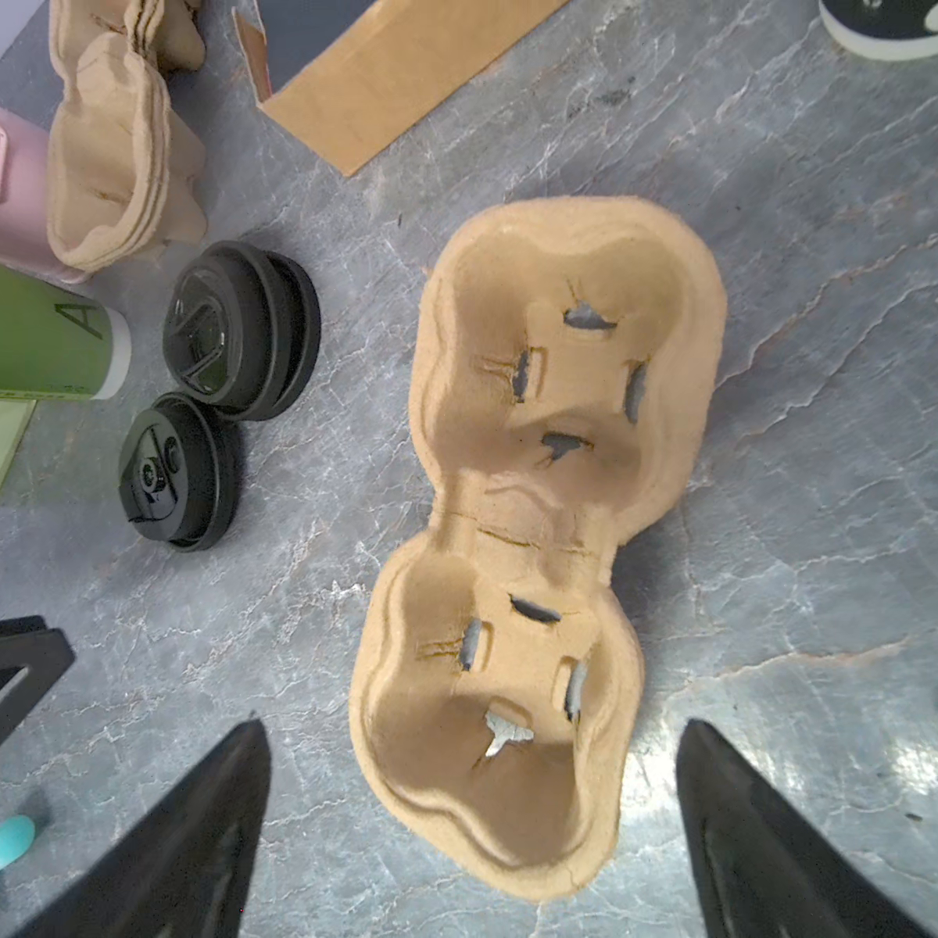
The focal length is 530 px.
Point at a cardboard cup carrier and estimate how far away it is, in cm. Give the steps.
Pixel: (531, 528)
Endpoints: (466, 872), (596, 197)
Size in the image = √((596 - 466)² + (872 - 197)²) = 687 px
Real size ≈ 21.3 cm
Distance = focal length · real size / size in the image = 530 · 21.3 / 687 = 16.4 cm
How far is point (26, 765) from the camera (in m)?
0.405
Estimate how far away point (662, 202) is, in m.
0.206
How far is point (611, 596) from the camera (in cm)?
16.7
